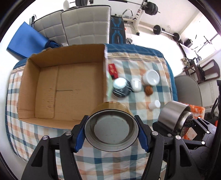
The camera sees the white lidded jar @ <151, 77> at a depth of 31.9 cm.
Along the camera's viewing axis, the walnut @ <149, 90> is 32.0 cm out.
The range from the camera to the white earbud case @ <136, 85> is 32.4 cm.
Measured from the camera, the farther of the red packet @ <112, 70> and the spot at pixel <85, 51> is the red packet @ <112, 70>.
Of the gold-sided round tin @ <111, 128> and the black round compact @ <121, 90>, nearest the camera position is the gold-sided round tin.
The cardboard box @ <65, 85> appears at a camera distance of 30.3 cm.
